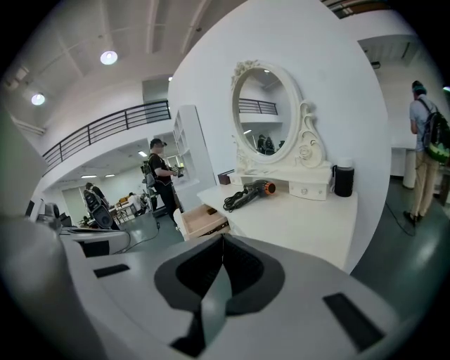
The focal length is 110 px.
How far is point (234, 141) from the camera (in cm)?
87.3
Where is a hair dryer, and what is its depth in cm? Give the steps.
Position in the image: (256, 189)
Opposite edges: (223, 204), (273, 182)
Apparent span = √((273 − 223)² + (204 − 182)²) = 55 px
Actual span ≈ 25.9 cm
Depth = focal length × actual span ÷ apparent span = 110 × 25.9 ÷ 55 = 51.8 cm
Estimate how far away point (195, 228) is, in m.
0.657
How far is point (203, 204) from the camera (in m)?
0.801
